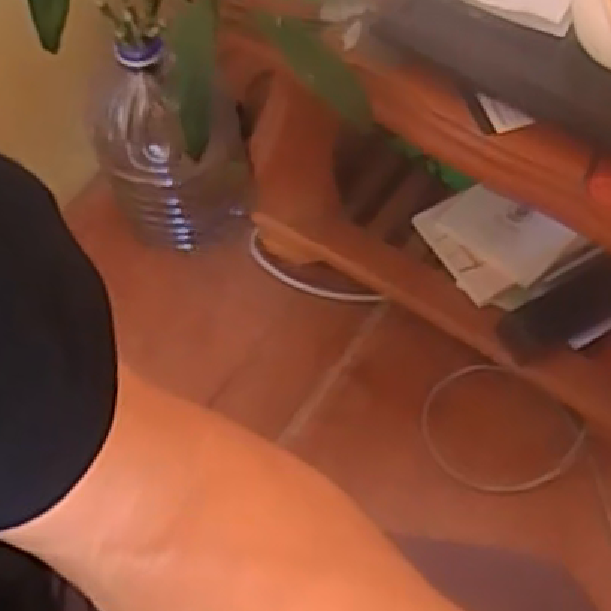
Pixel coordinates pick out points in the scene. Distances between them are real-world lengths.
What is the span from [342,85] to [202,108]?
13.7 centimetres

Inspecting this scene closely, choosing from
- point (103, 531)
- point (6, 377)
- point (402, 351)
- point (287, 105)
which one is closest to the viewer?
point (6, 377)

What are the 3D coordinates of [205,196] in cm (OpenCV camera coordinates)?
(-11.8, -13.2, 116.3)

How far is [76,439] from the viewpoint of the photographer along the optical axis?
31.9cm

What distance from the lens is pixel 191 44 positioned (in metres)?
0.654

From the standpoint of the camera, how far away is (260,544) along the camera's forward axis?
347 mm

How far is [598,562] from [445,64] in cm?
59.2

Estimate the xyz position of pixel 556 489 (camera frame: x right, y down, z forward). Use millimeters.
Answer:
(285, 208, 1075)

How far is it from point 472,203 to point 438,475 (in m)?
0.319

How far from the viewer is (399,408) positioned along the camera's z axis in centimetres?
114.3

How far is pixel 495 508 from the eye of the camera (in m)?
1.094

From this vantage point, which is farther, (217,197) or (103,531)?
(217,197)

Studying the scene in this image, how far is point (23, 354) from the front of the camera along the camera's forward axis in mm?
295

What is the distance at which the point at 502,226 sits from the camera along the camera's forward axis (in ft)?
3.504

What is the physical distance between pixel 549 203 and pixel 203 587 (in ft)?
1.680

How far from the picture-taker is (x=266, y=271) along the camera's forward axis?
1.228 metres

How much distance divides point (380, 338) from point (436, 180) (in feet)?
0.667

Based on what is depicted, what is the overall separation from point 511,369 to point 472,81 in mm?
434

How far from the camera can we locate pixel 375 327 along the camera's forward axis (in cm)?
116.4

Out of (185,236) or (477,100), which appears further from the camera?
(185,236)

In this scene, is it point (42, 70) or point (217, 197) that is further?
point (217, 197)

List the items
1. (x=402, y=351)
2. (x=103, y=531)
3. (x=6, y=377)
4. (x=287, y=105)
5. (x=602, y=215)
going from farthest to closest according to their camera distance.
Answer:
(x=402, y=351), (x=287, y=105), (x=602, y=215), (x=103, y=531), (x=6, y=377)

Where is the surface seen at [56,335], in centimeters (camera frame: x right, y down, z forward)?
(-7.6, 0.9, 30.8)
